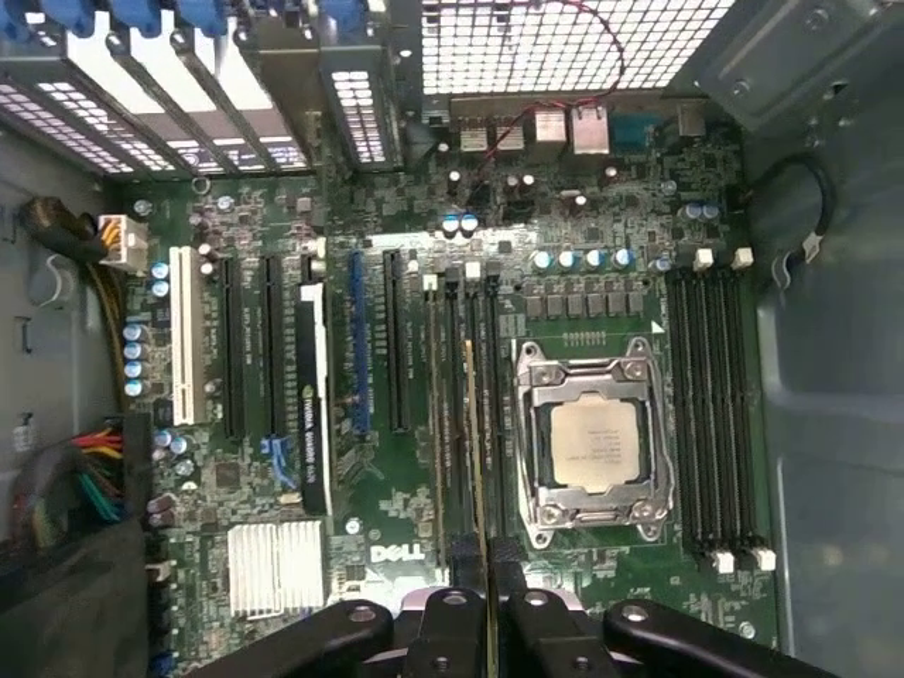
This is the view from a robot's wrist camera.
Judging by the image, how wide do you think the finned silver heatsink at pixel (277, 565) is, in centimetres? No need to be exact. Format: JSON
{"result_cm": 4}

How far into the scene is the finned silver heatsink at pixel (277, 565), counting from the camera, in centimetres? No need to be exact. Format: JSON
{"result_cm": 27}

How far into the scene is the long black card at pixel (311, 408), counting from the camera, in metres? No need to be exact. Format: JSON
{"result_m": 0.21}

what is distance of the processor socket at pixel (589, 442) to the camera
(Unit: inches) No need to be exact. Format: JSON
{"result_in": 11}

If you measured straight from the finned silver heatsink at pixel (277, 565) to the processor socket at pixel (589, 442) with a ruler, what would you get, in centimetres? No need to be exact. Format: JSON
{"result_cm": 16}

